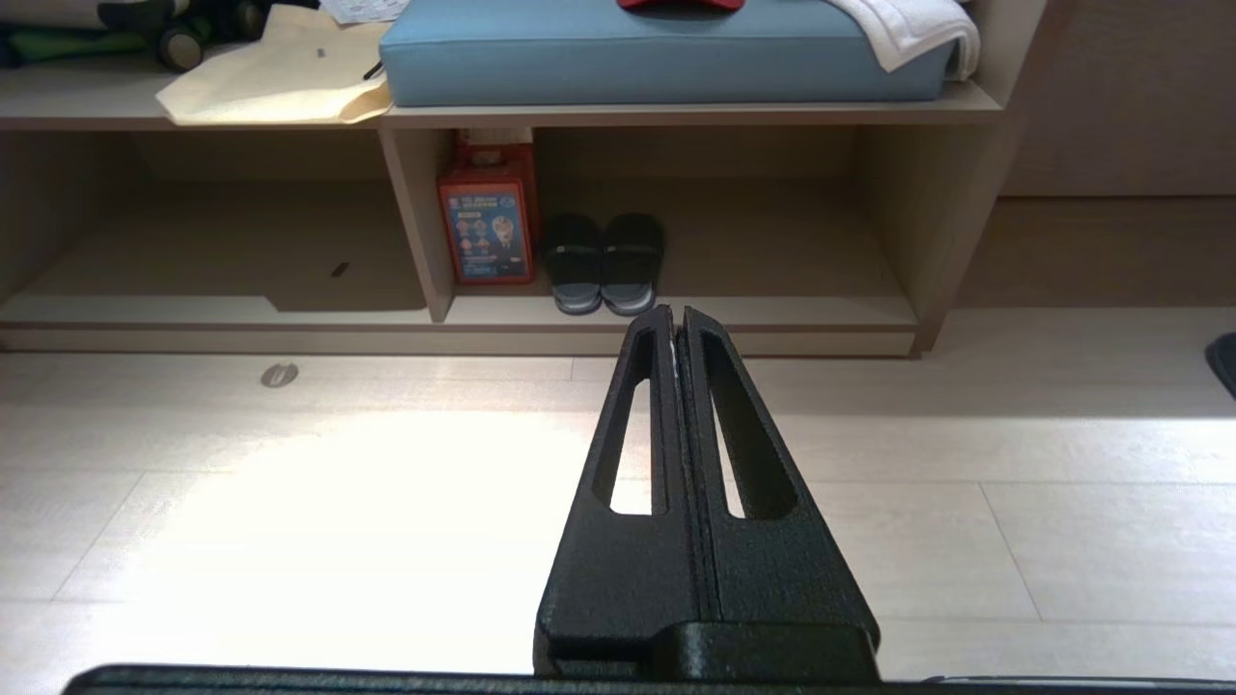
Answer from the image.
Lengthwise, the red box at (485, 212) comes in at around 0.195 m.
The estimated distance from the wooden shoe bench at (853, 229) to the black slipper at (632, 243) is 0.440 m.
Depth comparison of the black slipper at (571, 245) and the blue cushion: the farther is the black slipper.
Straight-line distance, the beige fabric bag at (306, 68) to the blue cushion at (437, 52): 0.277 m.
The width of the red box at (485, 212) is 0.138 m.
